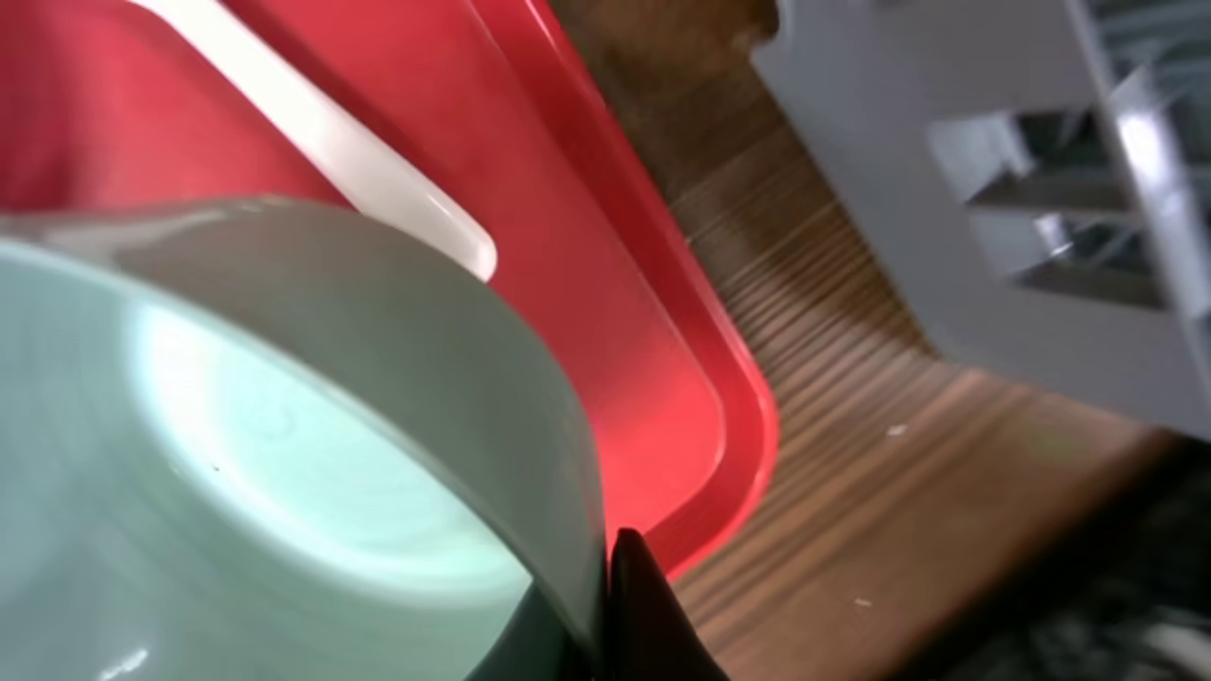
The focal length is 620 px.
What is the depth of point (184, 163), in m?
0.165
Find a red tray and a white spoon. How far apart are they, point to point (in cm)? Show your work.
Red tray: at (133, 131), depth ≈ 16.0 cm
White spoon: at (388, 190), depth ≈ 17.4 cm
Gap across the image ≈ 6.4 cm
Depth gap = 17.4 - 16.0 = 1.4 cm
Straight-line distance = sqrt(gap across the image^2 + depth gap^2) = sqrt(6.4^2 + 1.4^2) = 6.6 cm
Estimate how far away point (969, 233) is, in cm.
18.4
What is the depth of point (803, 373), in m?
0.239
